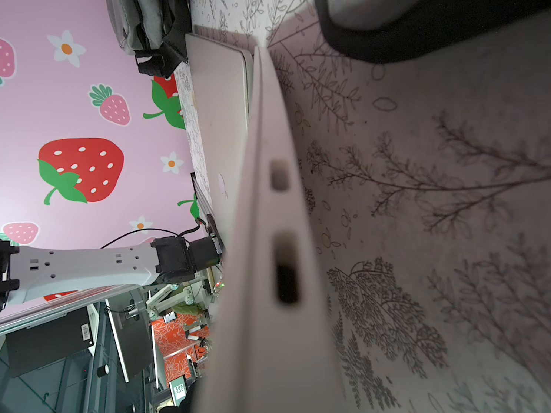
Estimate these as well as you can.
(1) Need the left-right offset of the larger dark grey bag seen at (150, 23) wrt the fingertips. Tell me briefly.
Solution: 167 mm left, more or less.
(2) Tell me how far into the scene the larger dark grey bag seen at (150, 23) sits, measured from the camera. Tell me briefly.
Solution: That's 338 mm.
